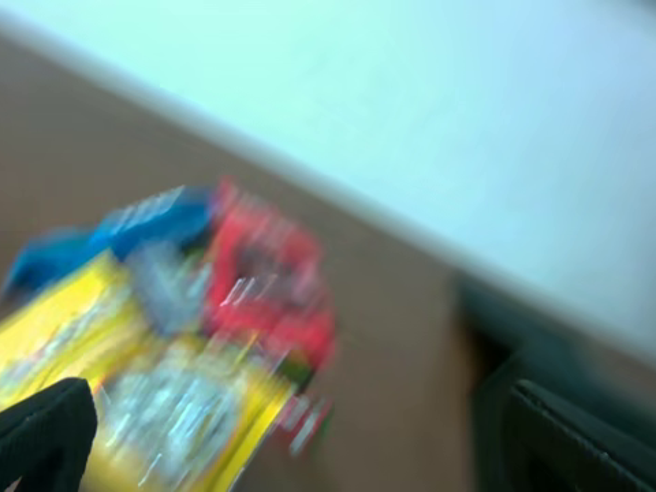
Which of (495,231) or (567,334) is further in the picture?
(495,231)

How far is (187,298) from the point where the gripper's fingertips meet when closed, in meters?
0.201

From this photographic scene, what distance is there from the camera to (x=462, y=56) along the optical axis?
1.872 ft

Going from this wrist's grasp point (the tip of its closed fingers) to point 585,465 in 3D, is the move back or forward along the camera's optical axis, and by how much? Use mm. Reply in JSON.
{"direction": "back", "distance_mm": 23}

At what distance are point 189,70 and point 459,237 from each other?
459mm

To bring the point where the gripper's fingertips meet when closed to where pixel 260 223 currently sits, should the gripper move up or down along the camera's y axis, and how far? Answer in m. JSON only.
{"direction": "up", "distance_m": 0.053}

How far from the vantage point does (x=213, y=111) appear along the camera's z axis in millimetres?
632

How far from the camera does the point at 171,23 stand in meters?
0.589

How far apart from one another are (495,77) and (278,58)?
0.925ft

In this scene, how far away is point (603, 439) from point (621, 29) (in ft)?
2.045

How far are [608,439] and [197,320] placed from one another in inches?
9.60

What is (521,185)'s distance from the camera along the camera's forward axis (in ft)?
2.067

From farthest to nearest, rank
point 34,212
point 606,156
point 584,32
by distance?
point 606,156 > point 584,32 > point 34,212

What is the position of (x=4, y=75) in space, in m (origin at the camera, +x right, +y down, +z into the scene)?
(-0.361, -0.191, 0.465)

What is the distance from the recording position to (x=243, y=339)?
30.5 cm

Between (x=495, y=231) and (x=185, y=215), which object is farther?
(x=495, y=231)

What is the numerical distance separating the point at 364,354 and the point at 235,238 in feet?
0.500

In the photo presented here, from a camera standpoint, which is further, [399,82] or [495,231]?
[495,231]

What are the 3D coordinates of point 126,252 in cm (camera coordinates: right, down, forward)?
(-14.1, 0.4, 29.9)

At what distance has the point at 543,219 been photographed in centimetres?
64.6

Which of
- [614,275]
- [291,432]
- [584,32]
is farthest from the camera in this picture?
[614,275]

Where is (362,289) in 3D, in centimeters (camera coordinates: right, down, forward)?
(3.5, 4.5, 46.9)

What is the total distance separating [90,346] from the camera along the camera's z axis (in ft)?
0.762

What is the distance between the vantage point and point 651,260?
2.144 ft

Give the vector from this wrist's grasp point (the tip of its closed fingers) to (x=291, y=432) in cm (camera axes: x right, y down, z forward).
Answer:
(-1.7, 9.3, 20.4)

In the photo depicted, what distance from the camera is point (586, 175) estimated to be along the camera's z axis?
0.615 meters

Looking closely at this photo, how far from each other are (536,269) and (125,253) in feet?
1.928
